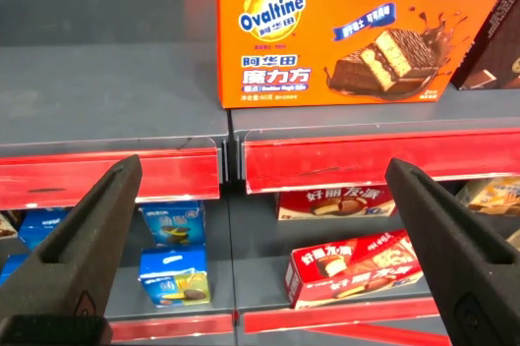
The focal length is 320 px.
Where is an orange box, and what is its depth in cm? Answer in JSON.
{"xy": [330, 52], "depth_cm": 21.7}
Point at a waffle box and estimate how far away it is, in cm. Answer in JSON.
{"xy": [339, 270], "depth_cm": 48.3}
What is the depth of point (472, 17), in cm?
20.4
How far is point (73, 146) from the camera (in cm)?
23.2
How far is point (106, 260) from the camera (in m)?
0.091
